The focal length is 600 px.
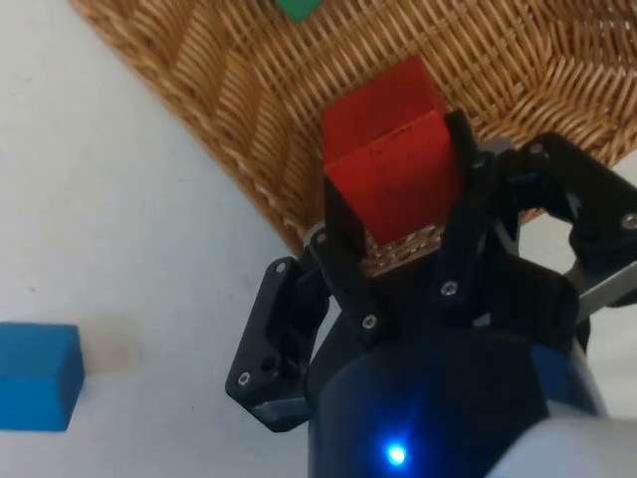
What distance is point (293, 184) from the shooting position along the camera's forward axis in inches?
11.63

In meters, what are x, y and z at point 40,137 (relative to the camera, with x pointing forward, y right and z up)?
(0.327, -0.150, 0.060)

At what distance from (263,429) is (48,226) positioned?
223mm

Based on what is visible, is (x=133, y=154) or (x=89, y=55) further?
(x=133, y=154)

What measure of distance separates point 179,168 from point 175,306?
10.1cm

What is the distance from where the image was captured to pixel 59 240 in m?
0.36

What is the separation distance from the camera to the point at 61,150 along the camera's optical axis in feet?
1.09

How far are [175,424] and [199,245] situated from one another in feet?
0.55

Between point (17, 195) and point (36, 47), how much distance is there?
0.09 meters

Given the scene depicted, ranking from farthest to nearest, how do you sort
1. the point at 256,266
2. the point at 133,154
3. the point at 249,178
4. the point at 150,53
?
1. the point at 256,266
2. the point at 133,154
3. the point at 249,178
4. the point at 150,53

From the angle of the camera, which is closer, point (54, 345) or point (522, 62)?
point (522, 62)

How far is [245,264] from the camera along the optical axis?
14.99 inches

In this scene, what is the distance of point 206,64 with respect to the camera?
0.877ft

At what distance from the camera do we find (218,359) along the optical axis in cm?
42.7

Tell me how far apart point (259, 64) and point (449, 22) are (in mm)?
93

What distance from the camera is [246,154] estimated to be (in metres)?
0.27

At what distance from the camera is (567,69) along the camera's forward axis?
298 millimetres

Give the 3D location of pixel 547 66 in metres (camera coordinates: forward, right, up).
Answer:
(0.306, 0.114, 0.092)

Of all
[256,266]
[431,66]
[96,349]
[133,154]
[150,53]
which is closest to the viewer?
[150,53]

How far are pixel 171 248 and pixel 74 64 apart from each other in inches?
4.62

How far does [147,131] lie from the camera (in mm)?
328

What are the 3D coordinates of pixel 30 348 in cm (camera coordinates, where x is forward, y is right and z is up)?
(38.1, -18.1, -6.1)
